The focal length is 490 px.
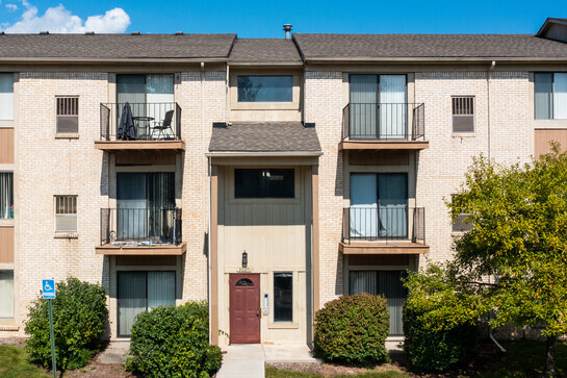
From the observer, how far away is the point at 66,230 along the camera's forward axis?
1541cm

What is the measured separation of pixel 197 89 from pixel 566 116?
12114mm

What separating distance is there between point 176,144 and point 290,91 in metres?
4.31

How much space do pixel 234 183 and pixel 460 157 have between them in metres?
7.39

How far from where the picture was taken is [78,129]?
1555 cm

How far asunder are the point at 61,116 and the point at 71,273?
16.7 feet

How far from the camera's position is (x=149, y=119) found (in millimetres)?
15385

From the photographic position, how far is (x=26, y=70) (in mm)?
15394

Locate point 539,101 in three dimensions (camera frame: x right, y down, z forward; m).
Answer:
(8.38, -2.86, 16.35)

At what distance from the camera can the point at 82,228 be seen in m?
15.4

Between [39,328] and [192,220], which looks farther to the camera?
[192,220]

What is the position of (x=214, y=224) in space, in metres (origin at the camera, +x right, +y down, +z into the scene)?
(-2.15, 1.11, 15.14)

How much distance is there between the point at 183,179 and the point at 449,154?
8.69 m

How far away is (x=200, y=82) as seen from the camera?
15.8 meters

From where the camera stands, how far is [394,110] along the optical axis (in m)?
16.1

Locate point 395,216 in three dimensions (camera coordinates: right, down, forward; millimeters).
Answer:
(3608, 872, 15831)

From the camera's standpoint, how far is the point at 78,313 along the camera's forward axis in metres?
13.3

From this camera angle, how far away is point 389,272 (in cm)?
1587

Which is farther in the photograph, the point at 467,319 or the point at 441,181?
the point at 441,181

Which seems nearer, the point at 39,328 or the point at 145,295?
the point at 39,328

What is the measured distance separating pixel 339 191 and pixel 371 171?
4.05 feet
